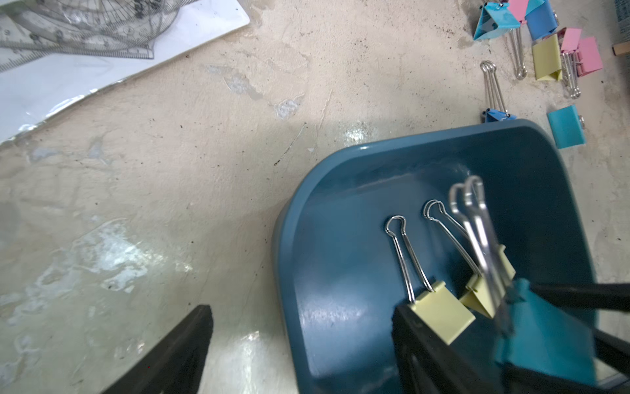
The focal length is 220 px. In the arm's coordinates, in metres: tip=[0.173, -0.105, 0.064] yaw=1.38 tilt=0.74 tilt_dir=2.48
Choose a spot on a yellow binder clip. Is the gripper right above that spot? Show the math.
Yellow binder clip: at (436, 307)
Spot straight below the gripper: (278, 290)
Error right in the picture ≈ 0.124 m
Error up in the picture ≈ -0.021 m
Picture right, in the arm's axes = (cos(yaw), sin(yaw)) = (cos(1.38), sin(1.38)) = (0.190, 0.982)
Picture up, in the arm's axes = (-sin(yaw), cos(yaw)) = (-0.982, 0.190)
Move = error right × picture right + error up × picture up = 0.124 × (0.190, 0.982) + (-0.021) × (-0.982, 0.190) = (0.044, 0.118) m
New position = tip + move = (0.173, -0.105) + (0.044, 0.118) = (0.217, 0.013) m
Length of the move = √(0.044² + 0.118²) = 0.126 m
Lined up (within 0.02 m)? 0.126 ≥ 0.02, so no
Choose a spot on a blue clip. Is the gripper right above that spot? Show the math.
Blue clip: at (497, 21)
Spot straight below the gripper: (278, 290)
Error right in the picture ≈ 0.230 m
Error up in the picture ≈ 0.245 m
Picture right, in the arm's axes = (cos(yaw), sin(yaw)) = (cos(1.38), sin(1.38)) = (0.190, 0.982)
Picture up, in the arm's axes = (-sin(yaw), cos(yaw)) = (-0.982, 0.190)
Move = error right × picture right + error up × picture up = 0.230 × (0.190, 0.982) + 0.245 × (-0.982, 0.190) = (-0.197, 0.272) m
New position = tip + move = (0.173, -0.105) + (-0.197, 0.272) = (-0.024, 0.167) m
Length of the move = √((-0.197)² + 0.272²) = 0.336 m
Lined up (within 0.02 m)? 0.336 ≥ 0.02, so no
